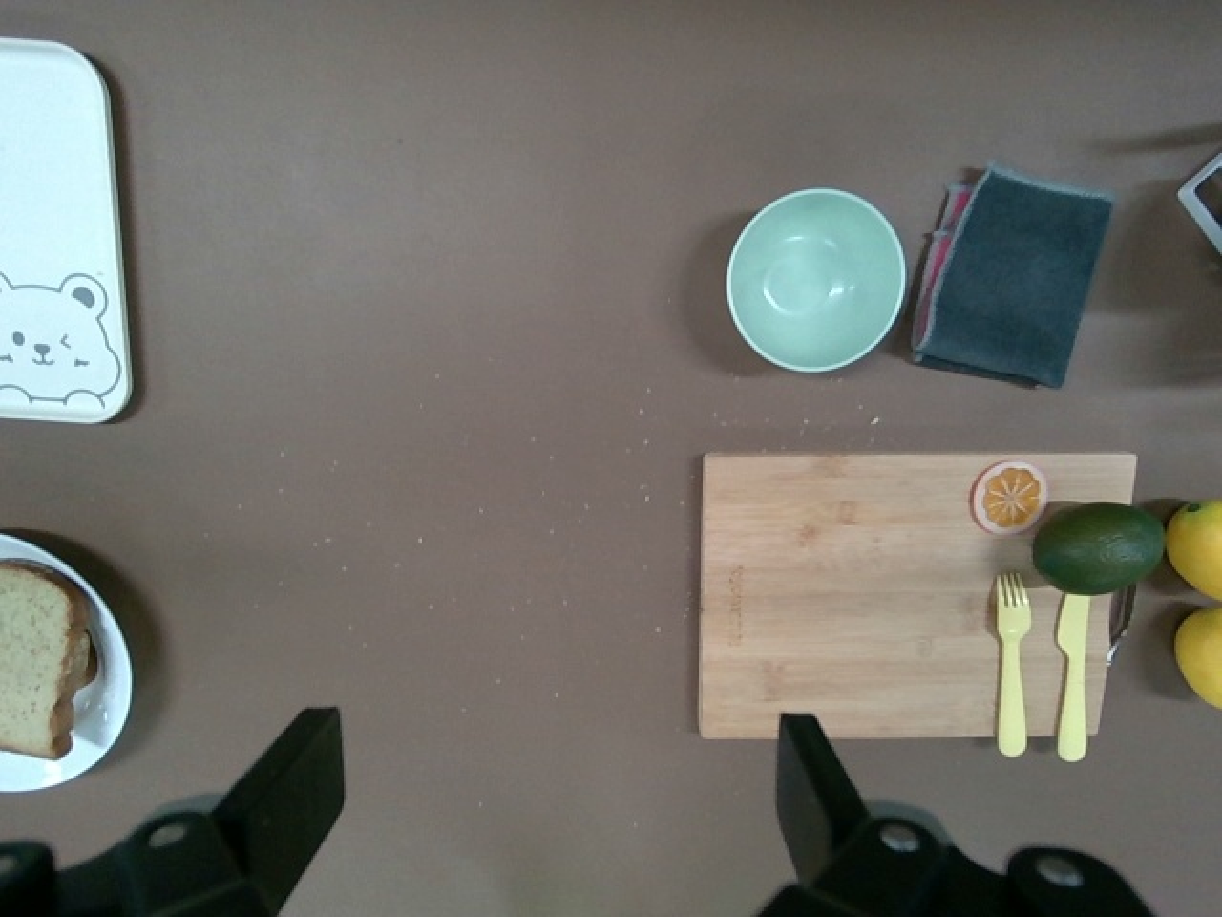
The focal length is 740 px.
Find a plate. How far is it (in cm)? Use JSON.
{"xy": [104, 702], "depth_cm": 59.3}
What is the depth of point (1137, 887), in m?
0.644
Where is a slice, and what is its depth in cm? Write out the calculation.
Pixel: (44, 606)
Opposite edges: (46, 568), (46, 757)
Apparent size = 757 − 568 = 189 px
Physical size ≈ 14.5 cm
Distance from the camera = focal length × physical size / apparent size = 740 × 14.5 / 189 = 56.8 cm
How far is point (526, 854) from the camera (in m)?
0.648
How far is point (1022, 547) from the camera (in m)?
0.567
